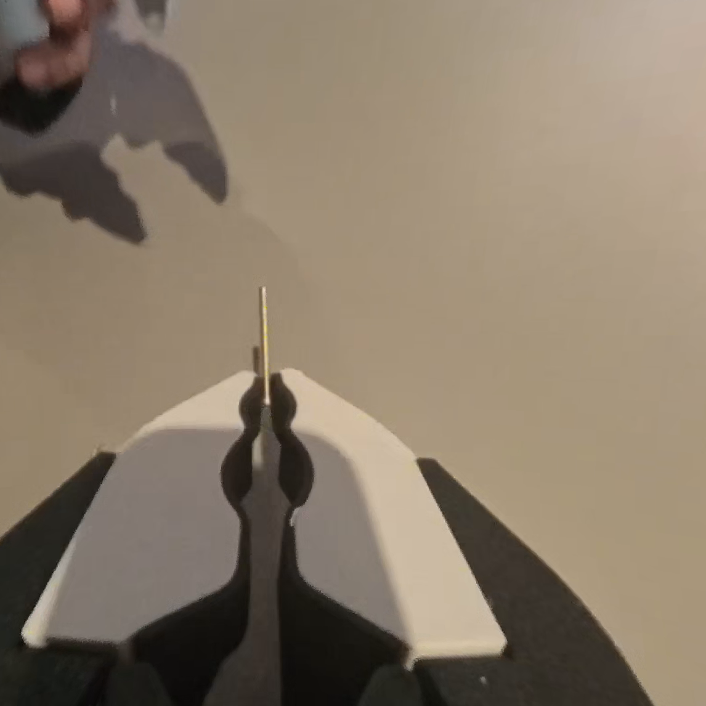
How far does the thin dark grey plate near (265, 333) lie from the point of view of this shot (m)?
Approximately 0.197 m.
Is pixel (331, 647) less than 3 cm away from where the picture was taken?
No
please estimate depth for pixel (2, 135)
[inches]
Close to 10.0 in.
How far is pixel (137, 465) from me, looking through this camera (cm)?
Roughly 8.4 cm.
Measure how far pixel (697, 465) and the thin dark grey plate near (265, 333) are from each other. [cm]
Just about 16.0 cm.
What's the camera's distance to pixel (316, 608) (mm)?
Pixel (316, 608) sits about 64 mm away.
